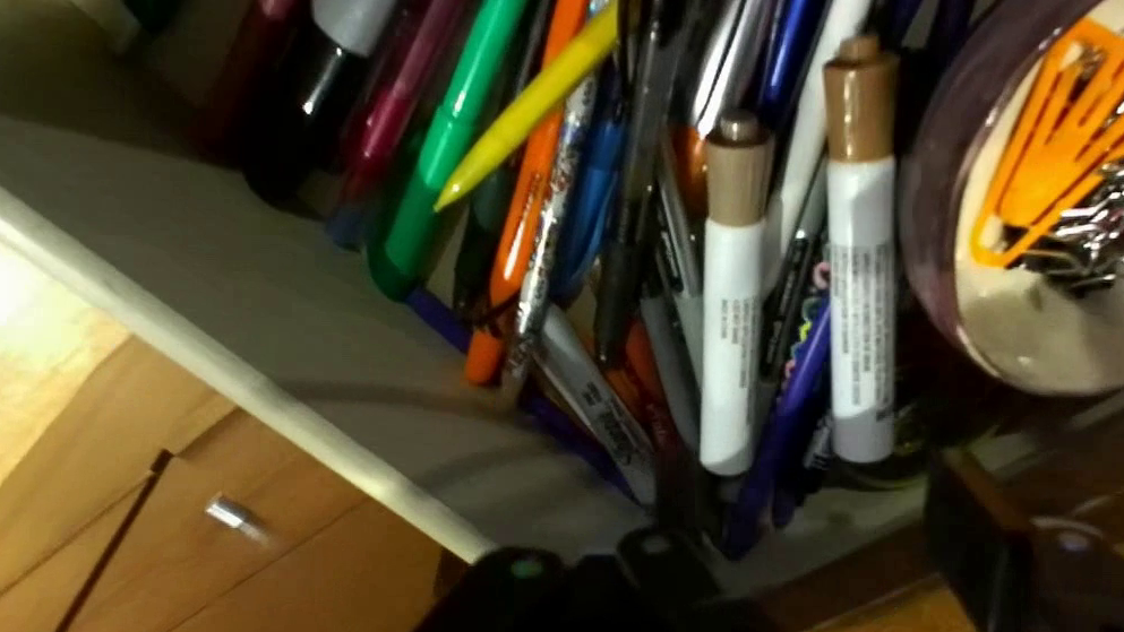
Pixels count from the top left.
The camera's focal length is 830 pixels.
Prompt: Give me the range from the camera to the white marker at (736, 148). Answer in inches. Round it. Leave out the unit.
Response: 8

